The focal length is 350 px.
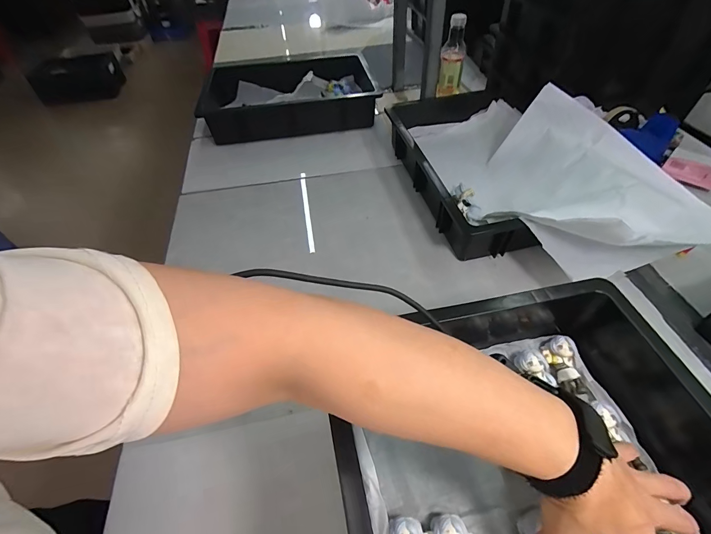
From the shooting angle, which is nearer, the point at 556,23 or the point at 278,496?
the point at 278,496

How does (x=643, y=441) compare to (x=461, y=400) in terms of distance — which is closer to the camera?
(x=461, y=400)

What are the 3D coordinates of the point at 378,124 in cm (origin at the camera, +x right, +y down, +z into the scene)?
(6.2, -38.8, 94.5)

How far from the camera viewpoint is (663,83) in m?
0.785

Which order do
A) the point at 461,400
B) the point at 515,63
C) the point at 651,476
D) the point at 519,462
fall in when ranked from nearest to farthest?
the point at 461,400, the point at 519,462, the point at 651,476, the point at 515,63

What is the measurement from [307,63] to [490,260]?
80.3 cm

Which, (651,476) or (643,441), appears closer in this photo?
(651,476)

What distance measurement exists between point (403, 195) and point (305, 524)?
0.563m

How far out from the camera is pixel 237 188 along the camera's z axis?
2.557 feet

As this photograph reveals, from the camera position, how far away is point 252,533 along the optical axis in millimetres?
364

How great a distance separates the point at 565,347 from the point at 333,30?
1.642 metres

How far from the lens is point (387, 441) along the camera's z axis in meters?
0.344

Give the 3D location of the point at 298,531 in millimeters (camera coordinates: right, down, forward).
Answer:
(-61, 279, 366)

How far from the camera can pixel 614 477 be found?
0.228m

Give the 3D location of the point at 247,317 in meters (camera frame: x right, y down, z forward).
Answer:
(-0.049, 0.023, 0.159)

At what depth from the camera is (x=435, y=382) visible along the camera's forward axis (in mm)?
184

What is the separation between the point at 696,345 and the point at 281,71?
112.1cm

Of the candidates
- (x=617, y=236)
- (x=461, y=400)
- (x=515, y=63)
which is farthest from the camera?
(x=515, y=63)

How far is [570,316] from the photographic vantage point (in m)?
0.391

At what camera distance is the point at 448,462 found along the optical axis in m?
0.331

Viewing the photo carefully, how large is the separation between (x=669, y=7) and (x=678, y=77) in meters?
0.183

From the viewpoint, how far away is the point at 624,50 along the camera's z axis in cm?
72.0

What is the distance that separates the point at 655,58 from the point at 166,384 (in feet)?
3.467
